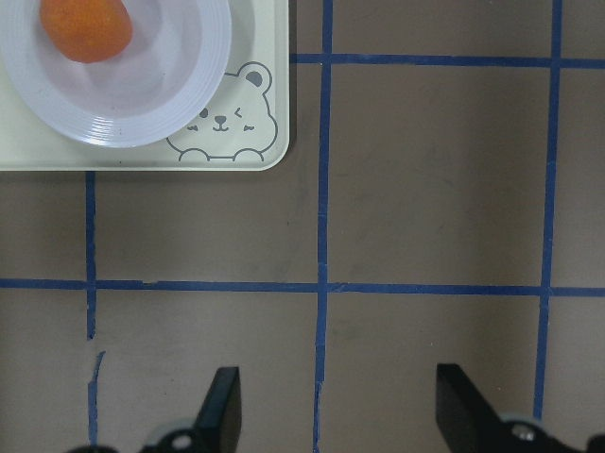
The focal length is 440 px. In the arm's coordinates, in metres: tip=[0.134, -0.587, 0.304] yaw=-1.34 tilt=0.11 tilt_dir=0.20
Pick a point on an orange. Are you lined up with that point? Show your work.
Orange: pixel (91, 30)
Spot straight below the gripper: (316, 281)
Offset right in the picture ≈ -0.195 m
Offset up in the picture ≈ 0.234 m
Picture right, in the arm's axes = (cos(yaw), sin(yaw)) = (cos(-1.34), sin(-1.34)) = (0.229, -0.973)
Picture up, in the arm's axes = (-sin(yaw), cos(yaw)) = (0.973, 0.229)
Move = offset right × picture right + offset up × picture up = -0.195 × (0.229, -0.973) + 0.234 × (0.973, 0.229) = (0.183, 0.243) m
Goal = tip + move = (0.134, -0.587) + (0.183, 0.243) = (0.317, -0.344) m
Distance to move = √(0.183² + 0.243²) = 0.304 m
Lined up (within 0.02 m)? 0.304 ≥ 0.02, so no
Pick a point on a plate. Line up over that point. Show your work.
Plate: pixel (130, 99)
Spot straight below the gripper: (316, 281)
Offset right in the picture ≈ -0.187 m
Offset up in the picture ≈ 0.193 m
Picture right, in the arm's axes = (cos(yaw), sin(yaw)) = (cos(-1.34), sin(-1.34)) = (0.229, -0.973)
Picture up, in the arm's axes = (-sin(yaw), cos(yaw)) = (0.973, 0.229)
Move = offset right × picture right + offset up × picture up = -0.187 × (0.229, -0.973) + 0.193 × (0.973, 0.229) = (0.145, 0.226) m
Goal = tip + move = (0.134, -0.587) + (0.145, 0.226) = (0.279, -0.361) m
Distance to move = √(0.145² + 0.226²) = 0.269 m
Lined up to begin with (within 0.02 m)? 0.269 ≥ 0.02, so no
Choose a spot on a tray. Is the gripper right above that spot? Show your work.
Tray: pixel (242, 129)
Spot straight below the gripper: (316, 281)
Offset right in the picture ≈ -0.073 m
Offset up in the picture ≈ 0.160 m
Picture right, in the arm's axes = (cos(yaw), sin(yaw)) = (cos(-1.34), sin(-1.34)) = (0.229, -0.973)
Picture up, in the arm's axes = (-sin(yaw), cos(yaw)) = (0.973, 0.229)
Move = offset right × picture right + offset up × picture up = -0.073 × (0.229, -0.973) + 0.160 × (0.973, 0.229) = (0.139, 0.108) m
Goal = tip + move = (0.134, -0.587) + (0.139, 0.108) = (0.273, -0.479) m
Distance to move = √(0.139² + 0.108²) = 0.176 m
Lined up (within 0.02 m)? 0.176 ≥ 0.02, so no
